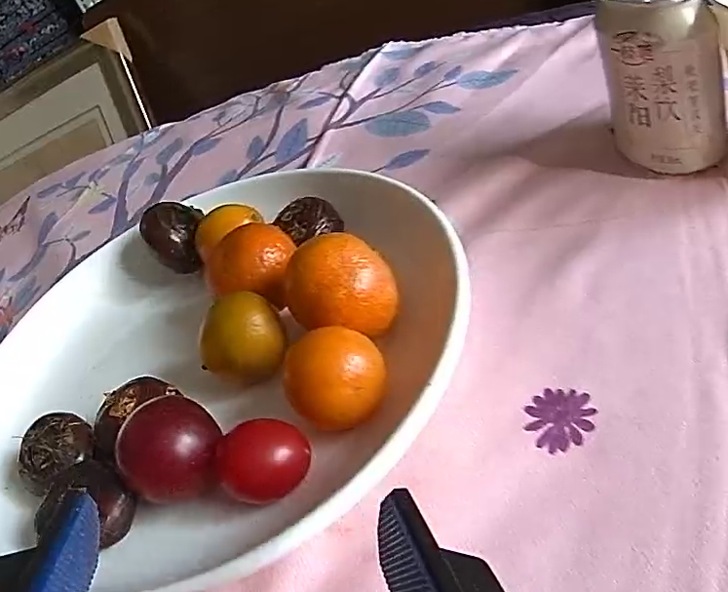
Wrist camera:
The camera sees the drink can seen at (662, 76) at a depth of 0.24 metres.
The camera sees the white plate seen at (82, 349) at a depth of 0.31 metres.
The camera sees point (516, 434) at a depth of 0.20 metres.
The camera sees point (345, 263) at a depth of 0.22 metres.
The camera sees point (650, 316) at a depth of 0.22 metres.
